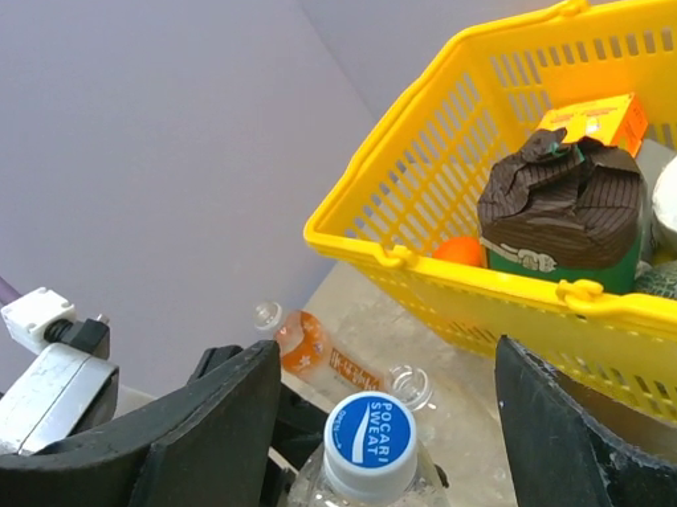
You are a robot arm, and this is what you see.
Q: Is the Euclidean distance from the gripper fingertips to the bottle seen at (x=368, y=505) at most 40 mm?
A: Nope
Q: Estimate from the photo: is the cap seen at (x=371, y=430) more than 17 mm from the gripper's fingertips in a straight line?
A: Yep
